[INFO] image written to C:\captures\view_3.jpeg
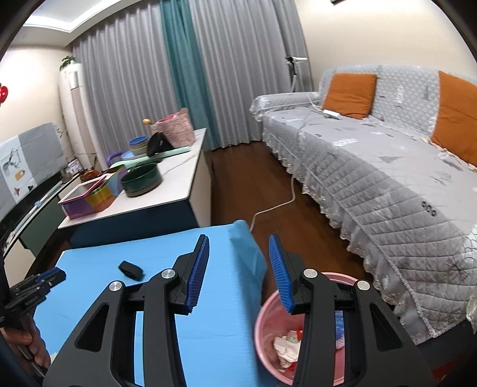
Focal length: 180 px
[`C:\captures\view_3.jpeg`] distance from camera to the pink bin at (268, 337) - 12in
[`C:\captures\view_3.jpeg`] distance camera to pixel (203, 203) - 27in
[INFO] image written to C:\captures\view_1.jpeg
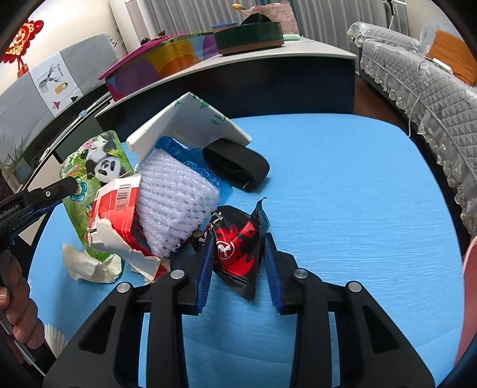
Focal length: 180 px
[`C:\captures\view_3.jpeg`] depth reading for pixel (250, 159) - 71in
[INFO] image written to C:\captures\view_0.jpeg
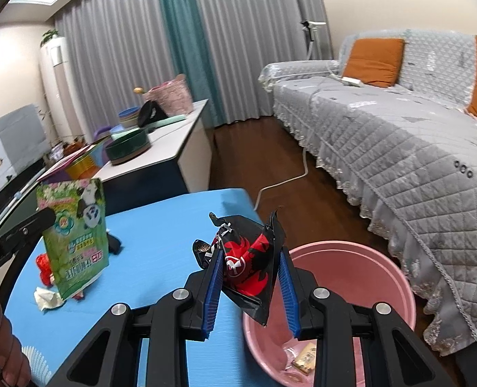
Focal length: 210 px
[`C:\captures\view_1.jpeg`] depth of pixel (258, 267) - 5in
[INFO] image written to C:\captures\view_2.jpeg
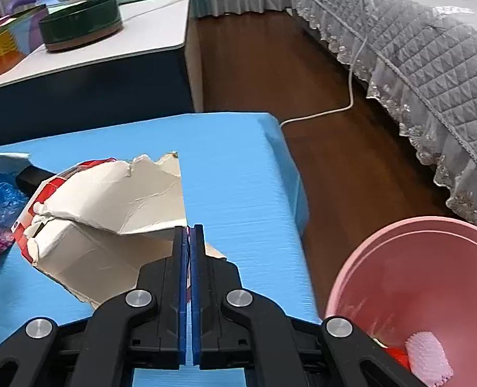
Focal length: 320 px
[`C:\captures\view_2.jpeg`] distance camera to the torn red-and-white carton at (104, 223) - 5in
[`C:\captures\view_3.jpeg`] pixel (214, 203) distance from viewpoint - 48in
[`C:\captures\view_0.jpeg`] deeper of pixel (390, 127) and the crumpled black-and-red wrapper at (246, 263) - Pixel (390, 127)
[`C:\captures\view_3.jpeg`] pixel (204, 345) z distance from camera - 9in
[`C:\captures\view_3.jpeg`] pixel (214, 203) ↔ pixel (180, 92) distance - 59in
